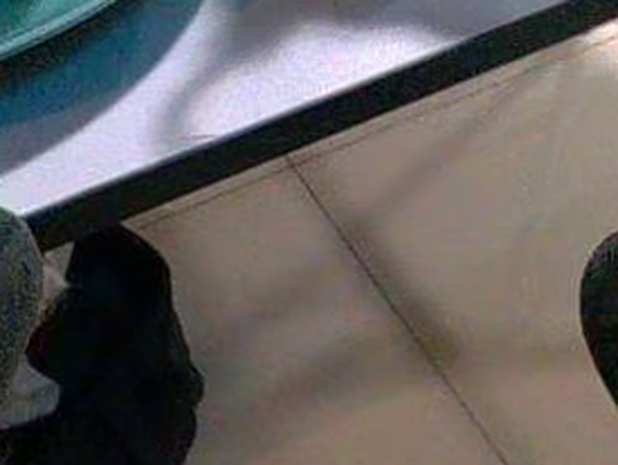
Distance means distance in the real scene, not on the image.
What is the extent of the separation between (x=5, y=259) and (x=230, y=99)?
5.73 inches

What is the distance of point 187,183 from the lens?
224 millimetres

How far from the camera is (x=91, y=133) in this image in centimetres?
22.4

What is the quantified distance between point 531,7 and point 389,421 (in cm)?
72.8

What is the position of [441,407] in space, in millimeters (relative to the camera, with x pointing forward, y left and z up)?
(938, -131, -174)

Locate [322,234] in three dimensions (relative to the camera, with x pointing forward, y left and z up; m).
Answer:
(1.071, -0.015, -0.002)

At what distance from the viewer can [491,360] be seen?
96.7 centimetres

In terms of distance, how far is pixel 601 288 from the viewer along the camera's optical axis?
4.03 inches

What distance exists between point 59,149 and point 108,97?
2.1 cm

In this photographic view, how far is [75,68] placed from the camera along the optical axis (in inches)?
9.50

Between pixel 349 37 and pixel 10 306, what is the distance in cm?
16.9

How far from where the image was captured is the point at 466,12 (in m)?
0.247

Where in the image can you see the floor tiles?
(517, 194)

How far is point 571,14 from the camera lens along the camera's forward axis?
0.826 feet

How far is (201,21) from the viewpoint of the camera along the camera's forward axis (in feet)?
0.828
